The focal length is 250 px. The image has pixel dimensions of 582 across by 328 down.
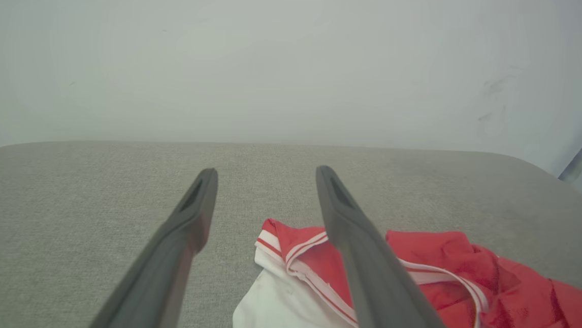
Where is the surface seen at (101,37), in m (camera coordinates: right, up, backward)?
(-0.377, 0.251, -0.457)

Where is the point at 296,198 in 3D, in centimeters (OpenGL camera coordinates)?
(0.6, -4.4, -32.5)

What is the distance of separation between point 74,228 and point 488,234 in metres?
0.476

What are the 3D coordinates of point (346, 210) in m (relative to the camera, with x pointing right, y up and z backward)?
(0.018, -0.015, -0.082)

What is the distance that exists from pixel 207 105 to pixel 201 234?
1.767ft

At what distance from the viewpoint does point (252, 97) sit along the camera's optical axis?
22.66 inches

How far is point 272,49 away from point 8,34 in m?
0.526

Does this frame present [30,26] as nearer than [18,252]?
No

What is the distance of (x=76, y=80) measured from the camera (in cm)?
48.8

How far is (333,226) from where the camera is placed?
3.31 inches

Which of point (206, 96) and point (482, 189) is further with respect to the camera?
point (206, 96)

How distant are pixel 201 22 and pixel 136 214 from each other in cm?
39.7

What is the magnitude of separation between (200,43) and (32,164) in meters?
0.354

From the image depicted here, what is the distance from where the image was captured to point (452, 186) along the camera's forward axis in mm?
402

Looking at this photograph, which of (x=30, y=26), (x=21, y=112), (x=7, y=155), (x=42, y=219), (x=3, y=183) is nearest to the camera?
(x=42, y=219)

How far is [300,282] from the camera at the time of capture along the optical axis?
0.229 metres

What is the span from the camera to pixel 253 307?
0.204 m

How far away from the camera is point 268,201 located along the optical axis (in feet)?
1.021

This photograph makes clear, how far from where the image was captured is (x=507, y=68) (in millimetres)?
652

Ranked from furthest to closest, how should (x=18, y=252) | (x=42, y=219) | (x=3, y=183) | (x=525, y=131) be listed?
1. (x=525, y=131)
2. (x=3, y=183)
3. (x=42, y=219)
4. (x=18, y=252)

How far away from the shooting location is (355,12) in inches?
20.31

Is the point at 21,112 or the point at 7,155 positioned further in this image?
the point at 21,112

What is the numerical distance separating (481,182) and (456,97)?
343mm
